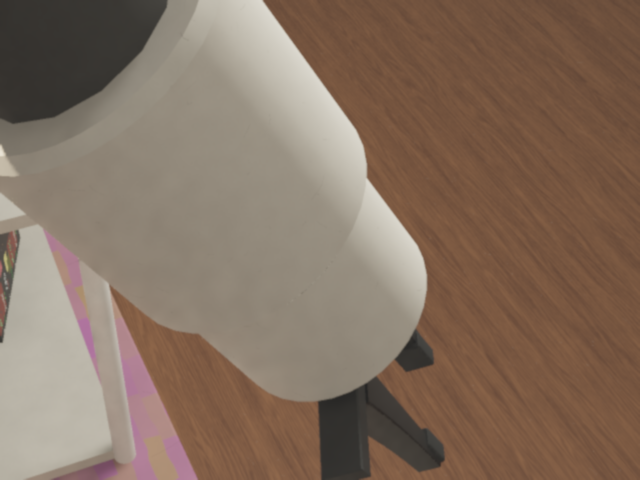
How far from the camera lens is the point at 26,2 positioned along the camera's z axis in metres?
0.215

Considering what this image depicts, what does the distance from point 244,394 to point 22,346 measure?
3.879ft

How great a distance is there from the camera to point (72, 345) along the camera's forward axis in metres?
0.905

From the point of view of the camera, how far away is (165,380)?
2.086 metres

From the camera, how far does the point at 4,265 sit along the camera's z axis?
3.025 ft

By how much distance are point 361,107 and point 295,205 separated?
244.8 centimetres

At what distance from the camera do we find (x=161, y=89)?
22.9 cm

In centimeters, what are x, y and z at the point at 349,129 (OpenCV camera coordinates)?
(0.7, -2.8, 29.0)

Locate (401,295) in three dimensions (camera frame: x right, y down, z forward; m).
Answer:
(0.023, 0.015, 0.317)

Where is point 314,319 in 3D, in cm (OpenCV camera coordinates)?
(-0.1, 2.1, 29.7)

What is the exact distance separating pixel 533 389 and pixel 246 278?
187.8 cm

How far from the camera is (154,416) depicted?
0.868 meters

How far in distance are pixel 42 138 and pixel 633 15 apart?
9.703 feet

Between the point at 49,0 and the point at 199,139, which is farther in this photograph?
the point at 199,139

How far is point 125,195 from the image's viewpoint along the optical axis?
24.1cm

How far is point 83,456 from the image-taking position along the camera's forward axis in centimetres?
82.8

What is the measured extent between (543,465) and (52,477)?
50.96 inches

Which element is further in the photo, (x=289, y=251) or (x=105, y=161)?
(x=289, y=251)

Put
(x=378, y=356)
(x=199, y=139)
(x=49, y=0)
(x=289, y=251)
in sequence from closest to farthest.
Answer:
(x=49, y=0) < (x=199, y=139) < (x=289, y=251) < (x=378, y=356)

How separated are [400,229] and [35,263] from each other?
2.291 ft

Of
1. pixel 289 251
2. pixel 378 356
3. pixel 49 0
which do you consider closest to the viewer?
pixel 49 0

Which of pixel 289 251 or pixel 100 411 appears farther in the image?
pixel 100 411

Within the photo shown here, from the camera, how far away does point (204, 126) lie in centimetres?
23.8
